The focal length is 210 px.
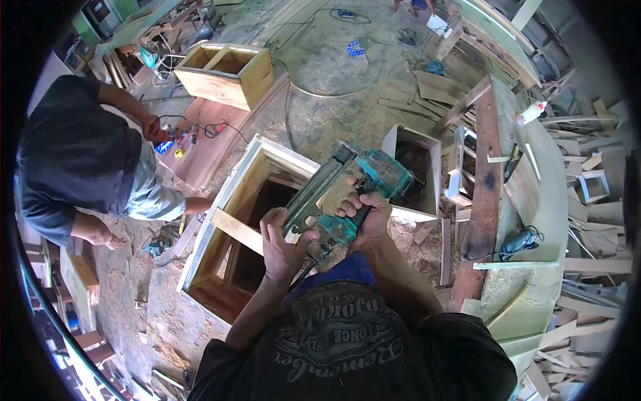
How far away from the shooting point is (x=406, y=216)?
1.329 meters

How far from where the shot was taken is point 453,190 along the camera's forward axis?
99.4cm

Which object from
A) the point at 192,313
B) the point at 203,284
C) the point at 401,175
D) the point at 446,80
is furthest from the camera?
the point at 446,80

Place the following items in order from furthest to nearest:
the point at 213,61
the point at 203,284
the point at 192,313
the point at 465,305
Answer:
1. the point at 192,313
2. the point at 213,61
3. the point at 203,284
4. the point at 465,305

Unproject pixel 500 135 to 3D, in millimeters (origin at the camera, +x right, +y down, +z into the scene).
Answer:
(924, -360, 754)

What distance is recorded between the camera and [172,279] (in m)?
1.192

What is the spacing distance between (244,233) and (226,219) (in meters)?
0.087

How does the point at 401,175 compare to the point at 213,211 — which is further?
the point at 213,211

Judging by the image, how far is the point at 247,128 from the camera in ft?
4.611

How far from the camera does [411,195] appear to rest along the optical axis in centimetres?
148.7

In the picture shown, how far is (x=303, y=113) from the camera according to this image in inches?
58.90

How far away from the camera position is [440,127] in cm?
154.2

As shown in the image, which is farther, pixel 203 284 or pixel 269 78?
pixel 269 78

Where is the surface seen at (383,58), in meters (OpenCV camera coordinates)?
(0.578, -1.501, 1.680)

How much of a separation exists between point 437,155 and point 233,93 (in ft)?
4.873

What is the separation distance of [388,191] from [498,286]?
0.783 metres

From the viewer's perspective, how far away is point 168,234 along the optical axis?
4.243 ft

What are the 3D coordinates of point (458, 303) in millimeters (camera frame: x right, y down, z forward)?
(628, 484, 752)

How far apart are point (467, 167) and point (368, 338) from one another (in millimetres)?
1151

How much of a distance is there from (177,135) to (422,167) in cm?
191.1

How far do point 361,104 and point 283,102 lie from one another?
64.8 cm

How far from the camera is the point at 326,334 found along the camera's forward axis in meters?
0.275
